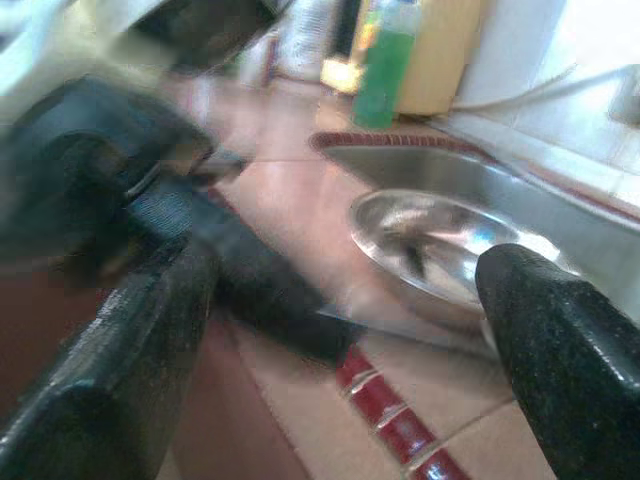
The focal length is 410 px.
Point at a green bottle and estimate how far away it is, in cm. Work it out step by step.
Location: (387, 57)
Edge pixels: (367, 57), (406, 68)
Size in pixels = √((406 - 367)² + (68 - 57)²) = 41 px
True size ≈ 5.6 cm
Depth = focal length × true size / size in pixels = 410 × 5.6 / 41 = 56.0 cm
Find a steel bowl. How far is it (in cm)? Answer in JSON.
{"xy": [425, 239], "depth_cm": 30.2}
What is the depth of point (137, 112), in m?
0.101
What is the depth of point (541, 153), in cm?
64.1
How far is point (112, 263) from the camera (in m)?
0.113
